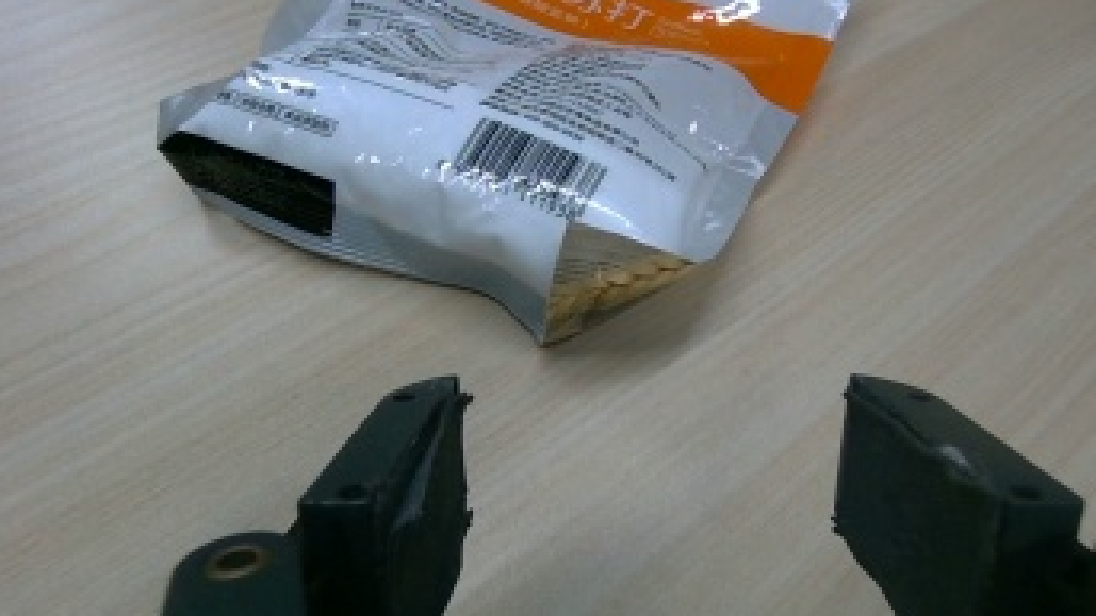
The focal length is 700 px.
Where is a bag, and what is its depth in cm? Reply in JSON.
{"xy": [512, 122], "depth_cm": 15.7}
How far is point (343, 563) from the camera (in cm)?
6.8
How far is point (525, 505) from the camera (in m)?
0.139
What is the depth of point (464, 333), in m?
0.161
